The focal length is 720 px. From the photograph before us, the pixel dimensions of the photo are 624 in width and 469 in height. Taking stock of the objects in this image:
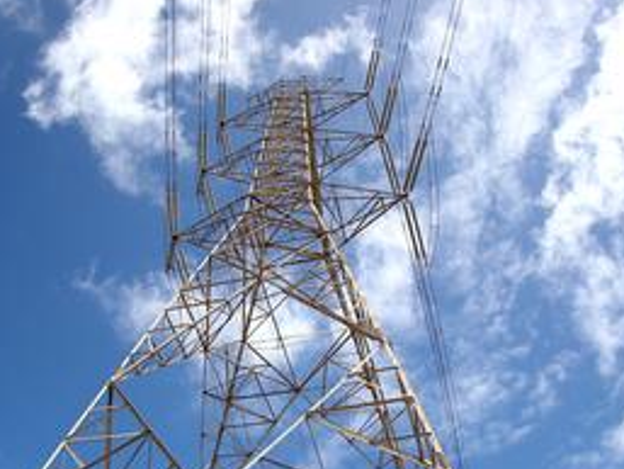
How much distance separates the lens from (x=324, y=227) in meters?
16.1

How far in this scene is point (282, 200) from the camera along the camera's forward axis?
16887mm

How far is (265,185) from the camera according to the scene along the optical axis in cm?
1747

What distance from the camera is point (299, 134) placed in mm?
18638

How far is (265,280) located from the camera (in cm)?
1516

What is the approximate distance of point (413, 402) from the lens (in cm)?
1276

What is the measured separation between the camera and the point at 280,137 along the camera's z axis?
18.7 meters

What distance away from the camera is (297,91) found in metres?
21.6

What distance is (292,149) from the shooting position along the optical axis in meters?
18.3
